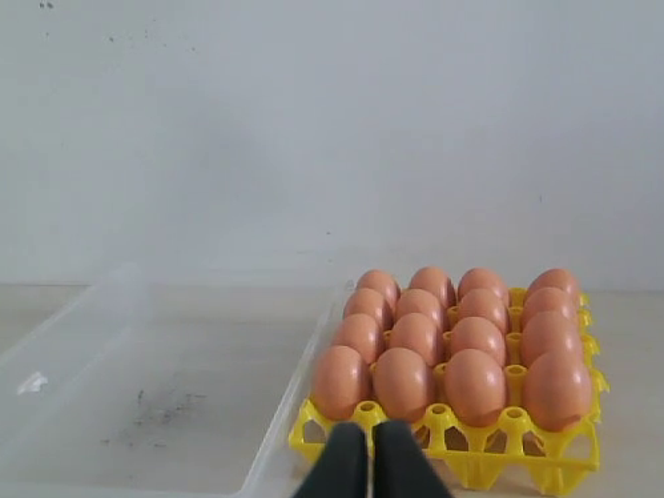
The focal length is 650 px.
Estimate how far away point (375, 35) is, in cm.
61.3
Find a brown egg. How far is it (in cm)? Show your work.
Position in the image: (475, 382)
Edge pixels: (475, 349), (475, 426)
Apparent size = 426 - 349 = 77 px
Real size ~ 5.0 cm
Depth = focal length * real size / apparent size = 650 * 5.0 / 77 = 42.2 cm
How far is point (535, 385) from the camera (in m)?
0.424
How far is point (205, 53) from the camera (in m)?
0.659
